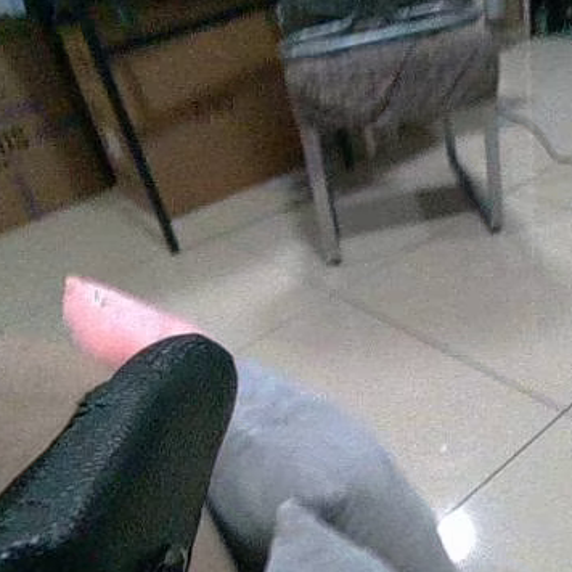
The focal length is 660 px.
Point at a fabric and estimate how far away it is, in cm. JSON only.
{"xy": [407, 79], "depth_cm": 120.9}
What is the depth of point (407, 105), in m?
1.23
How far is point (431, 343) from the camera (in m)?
1.15
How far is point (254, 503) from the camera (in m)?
0.44
